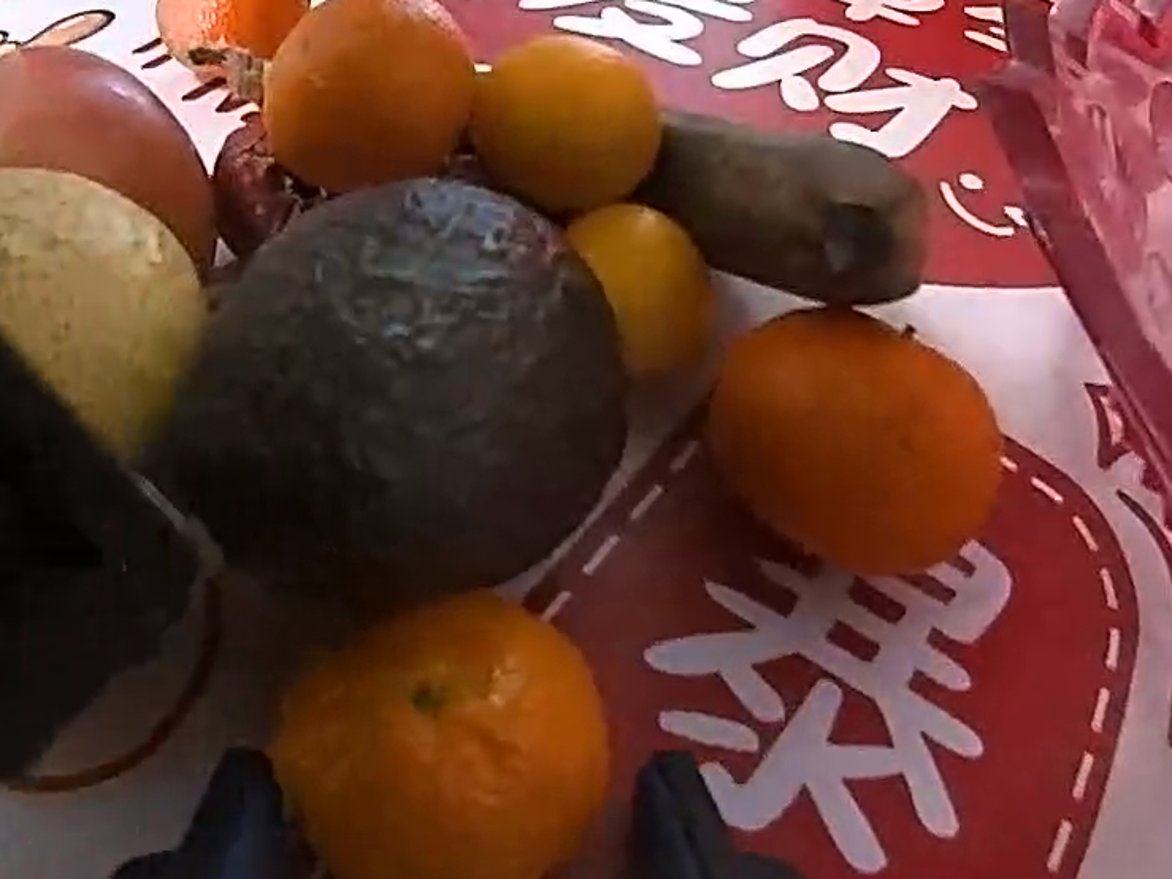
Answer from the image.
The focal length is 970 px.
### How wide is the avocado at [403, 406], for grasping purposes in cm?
Approximately 5 cm.

